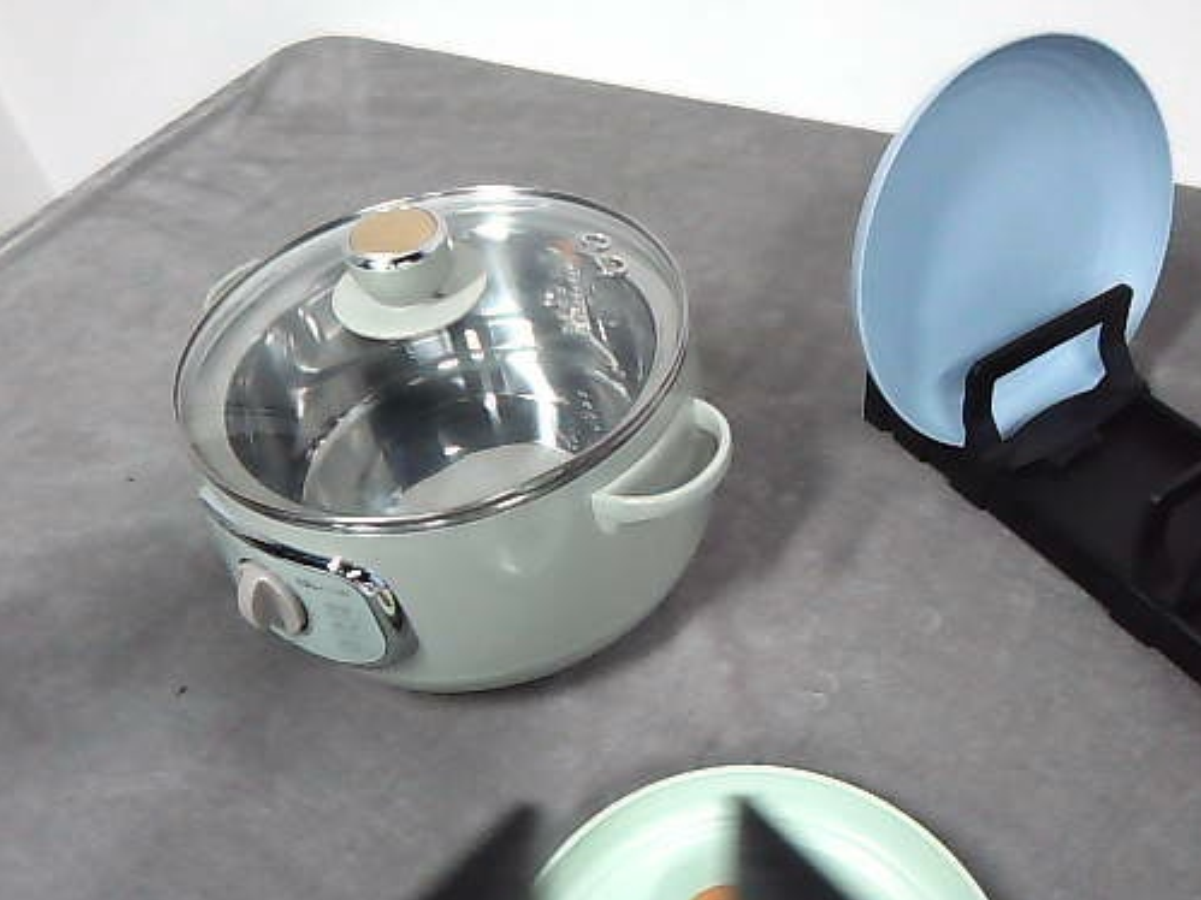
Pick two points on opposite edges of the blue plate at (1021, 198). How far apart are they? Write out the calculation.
Actual size ≈ 19.1 cm
Edges: (860, 322), (1163, 126)
Apparent size = √((1163 - 860)² + (322 - 126)²) = 361 px
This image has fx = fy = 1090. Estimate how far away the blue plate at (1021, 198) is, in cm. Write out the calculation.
Depth = focal length × actual size / apparent size = 1090 × 19.1 / 361 = 57.7 cm
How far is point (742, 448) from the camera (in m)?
0.63
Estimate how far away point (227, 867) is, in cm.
49.4
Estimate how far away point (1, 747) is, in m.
0.55
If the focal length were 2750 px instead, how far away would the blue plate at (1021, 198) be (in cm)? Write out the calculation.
Depth = focal length × actual size / apparent size = 2750 × 19.1 / 361 = 145.5 cm
